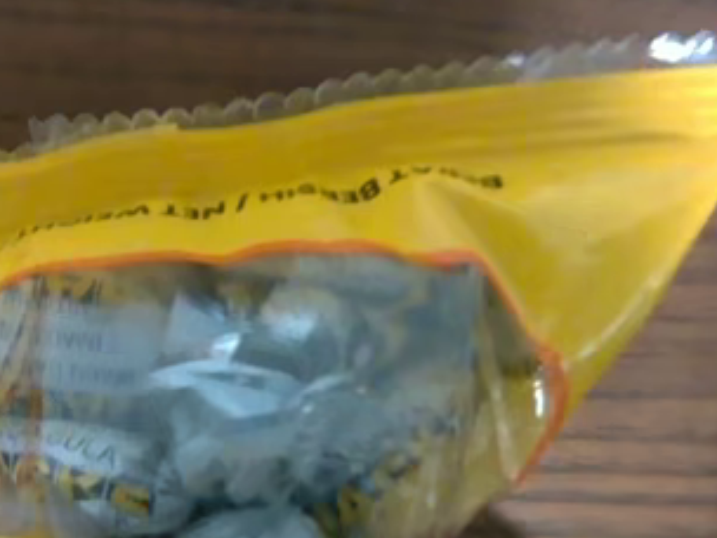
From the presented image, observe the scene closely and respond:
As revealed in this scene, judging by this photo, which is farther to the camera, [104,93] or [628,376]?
[628,376]

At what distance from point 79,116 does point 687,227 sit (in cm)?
9.1

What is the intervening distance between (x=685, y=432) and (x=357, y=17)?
8.5 cm

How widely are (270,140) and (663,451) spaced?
0.082 meters

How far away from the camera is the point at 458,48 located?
115mm

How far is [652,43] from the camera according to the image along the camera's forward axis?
0.122 meters

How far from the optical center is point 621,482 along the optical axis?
13.3 cm

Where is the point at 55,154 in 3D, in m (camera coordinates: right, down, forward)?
(-0.042, -0.016, 0.101)

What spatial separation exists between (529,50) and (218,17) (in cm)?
4.6

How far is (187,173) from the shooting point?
0.347 ft

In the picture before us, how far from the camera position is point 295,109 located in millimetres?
110

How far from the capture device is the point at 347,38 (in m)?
0.110

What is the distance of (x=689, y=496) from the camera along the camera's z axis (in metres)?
0.137

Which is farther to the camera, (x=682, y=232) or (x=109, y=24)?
(x=682, y=232)

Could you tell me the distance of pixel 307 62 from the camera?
0.109 meters

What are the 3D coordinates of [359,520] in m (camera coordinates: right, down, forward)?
(0.000, 0.026, 0.080)

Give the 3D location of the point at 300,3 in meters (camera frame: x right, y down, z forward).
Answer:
(-0.008, -0.037, 0.108)

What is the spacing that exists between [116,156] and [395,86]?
4.1 centimetres

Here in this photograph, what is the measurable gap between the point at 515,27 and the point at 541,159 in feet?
0.064

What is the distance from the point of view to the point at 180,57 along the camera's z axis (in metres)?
0.105
